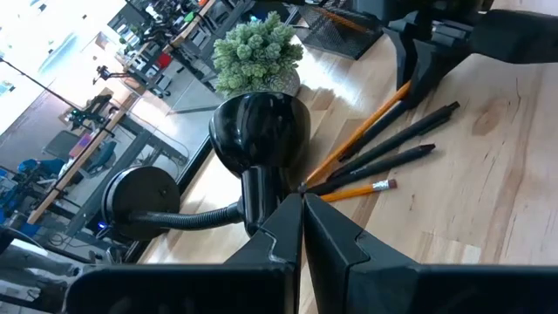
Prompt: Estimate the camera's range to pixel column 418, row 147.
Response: 26.1 cm

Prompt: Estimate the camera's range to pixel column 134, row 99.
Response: 354.7 cm

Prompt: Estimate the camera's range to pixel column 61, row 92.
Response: 333.3 cm

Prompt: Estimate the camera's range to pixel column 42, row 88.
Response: 325.2 cm

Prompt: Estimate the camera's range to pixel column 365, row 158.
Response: 29.6 cm

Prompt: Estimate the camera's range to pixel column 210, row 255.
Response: 38.4 cm

